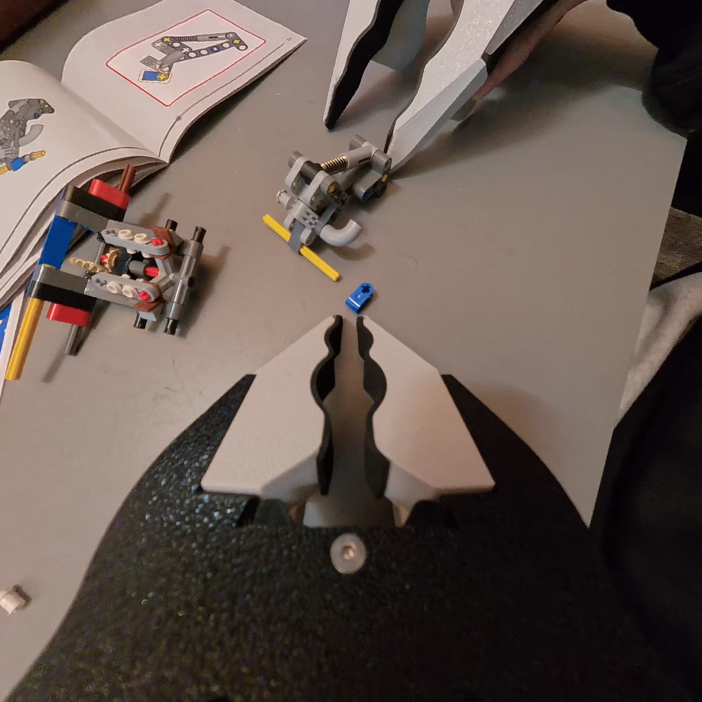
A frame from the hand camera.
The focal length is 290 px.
Distance from camera to the surface at (x=426, y=388): does it exceed 50 mm? Return a boolean.
Answer: True
How far off is the surface at (x=371, y=133) from whoever took this picture in millimeters? Number only.
Answer: 185
What's the front-to-back distance from the surface at (x=380, y=489) to the surface at (x=365, y=179), relative to the camera in millimeters? Number only.
Answer: 81
